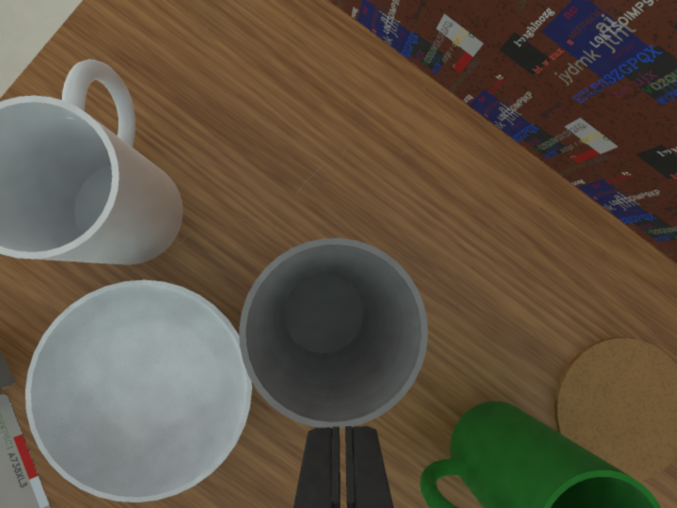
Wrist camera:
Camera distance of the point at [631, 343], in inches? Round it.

13

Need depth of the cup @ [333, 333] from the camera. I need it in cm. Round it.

31

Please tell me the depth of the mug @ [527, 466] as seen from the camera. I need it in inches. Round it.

9

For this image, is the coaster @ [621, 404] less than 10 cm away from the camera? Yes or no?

no

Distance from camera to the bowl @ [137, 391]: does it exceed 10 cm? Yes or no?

yes

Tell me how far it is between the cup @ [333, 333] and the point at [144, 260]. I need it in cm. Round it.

14

